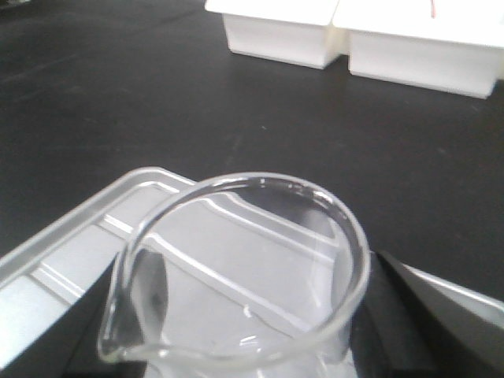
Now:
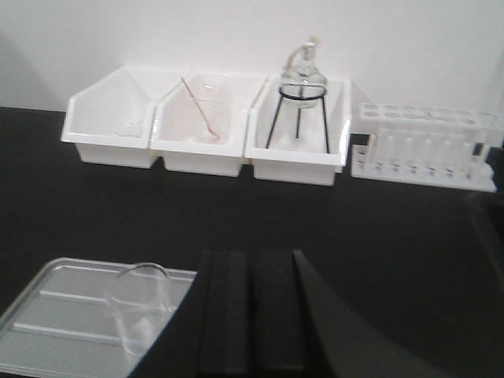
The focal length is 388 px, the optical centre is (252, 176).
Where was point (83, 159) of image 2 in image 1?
[230, 47]
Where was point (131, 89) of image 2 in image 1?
out of view
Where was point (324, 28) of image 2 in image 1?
out of view
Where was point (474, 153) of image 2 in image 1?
out of view
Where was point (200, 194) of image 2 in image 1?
[411, 113]
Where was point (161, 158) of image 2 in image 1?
[343, 57]
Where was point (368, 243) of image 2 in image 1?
out of view
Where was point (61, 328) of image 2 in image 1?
hidden
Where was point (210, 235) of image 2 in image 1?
[437, 190]
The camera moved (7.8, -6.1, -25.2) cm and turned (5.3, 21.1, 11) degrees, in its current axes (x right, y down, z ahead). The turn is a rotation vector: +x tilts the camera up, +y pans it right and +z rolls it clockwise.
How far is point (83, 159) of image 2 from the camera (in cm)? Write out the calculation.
Match in image 1: (230, 47)
Lens distortion: small
With the camera's turn undone = (230, 47) rotated by (-5.3, -21.1, -11) degrees = (56, 96)
Disparity in y = 96 − 159 = -63 px
Pixels from centre = 96 − 176 = -80 px
Depth = (focal length × move down − pixels from centre × move ahead) ÷ disparity = (388 × (-6.1) − (-80) × (-25.2)) ÷ (-63) = (-2366.8 − 2016) ÷ (-63) = -4382.8 ÷ (-63) = 69.6 cm
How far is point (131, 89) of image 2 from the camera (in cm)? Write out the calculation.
Match in image 1: out of view, so can't triangulate
Depth ≈ 80.4 cm
